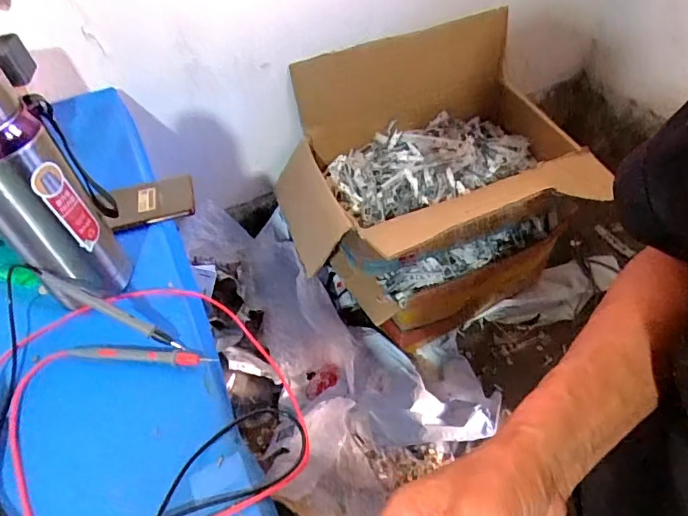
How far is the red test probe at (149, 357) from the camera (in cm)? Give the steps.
Opposite edges: (66, 349), (213, 360)
True size ~ 13.7 cm
Size in pixels = sqrt((213 - 66)**2 + (360 - 349)**2) = 147 px
Focal length ~ 490 px
Depth = focal length * true size / size in pixels = 490 * 13.7 / 147 = 45.7 cm
